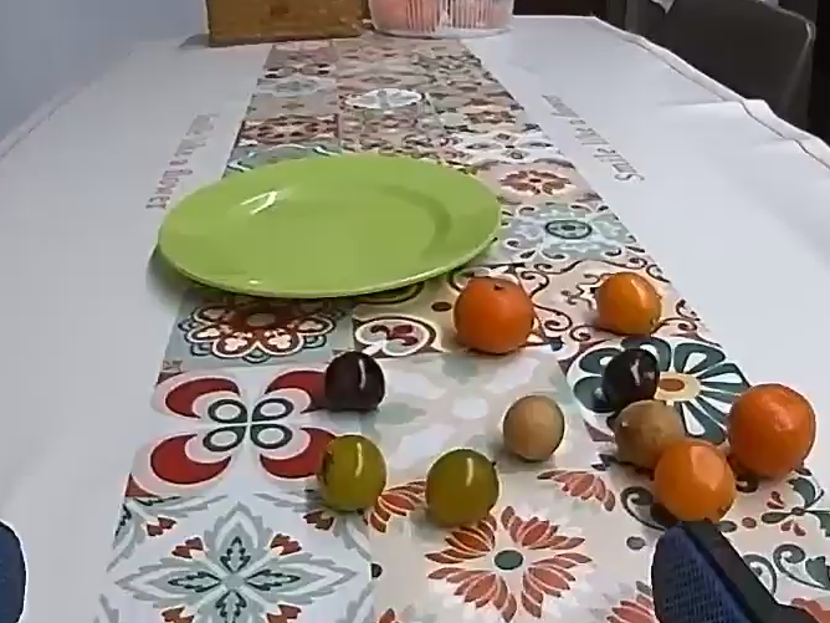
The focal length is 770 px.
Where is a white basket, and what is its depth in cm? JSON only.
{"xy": [444, 4], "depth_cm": 114.0}
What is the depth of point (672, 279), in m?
0.432
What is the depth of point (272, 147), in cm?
68.9
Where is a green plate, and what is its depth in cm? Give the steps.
Position in the image: (329, 224)
Opposite edges: (159, 229), (502, 222)
Size in the image = √((502 − 159)² + (229 − 222)²) = 343 px
True size ≈ 22.0 cm
Depth = focal length × true size ÷ size in the image = 770 × 22.0 ÷ 343 = 49.4 cm
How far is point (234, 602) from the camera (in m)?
0.252
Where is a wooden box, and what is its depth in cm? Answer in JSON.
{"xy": [282, 6], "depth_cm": 116.3}
